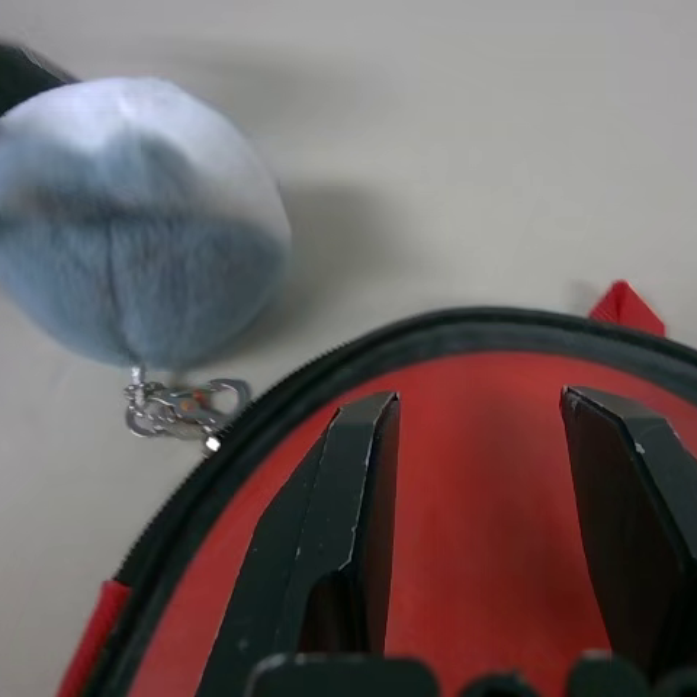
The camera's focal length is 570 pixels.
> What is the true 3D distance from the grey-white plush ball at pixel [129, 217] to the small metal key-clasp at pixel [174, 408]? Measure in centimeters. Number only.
5.9
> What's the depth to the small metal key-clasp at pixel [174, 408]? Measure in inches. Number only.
6.4
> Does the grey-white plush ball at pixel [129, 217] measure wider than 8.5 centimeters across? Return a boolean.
False
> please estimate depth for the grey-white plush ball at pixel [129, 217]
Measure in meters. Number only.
0.127
